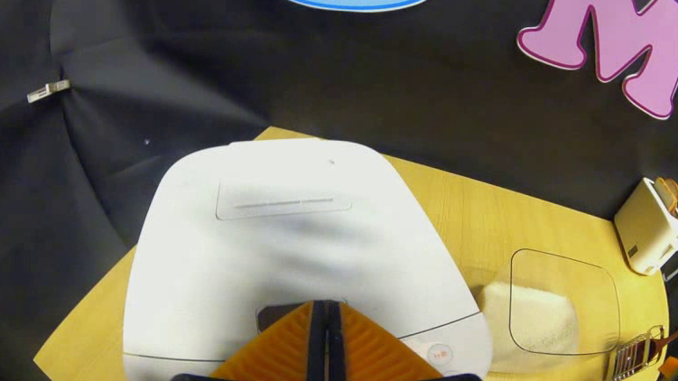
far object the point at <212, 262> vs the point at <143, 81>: point at <143, 81>
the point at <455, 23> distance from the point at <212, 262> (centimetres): 42
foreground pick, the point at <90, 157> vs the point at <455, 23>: point at <455, 23>
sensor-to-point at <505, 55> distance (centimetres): 33
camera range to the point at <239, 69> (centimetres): 48
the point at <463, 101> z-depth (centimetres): 42
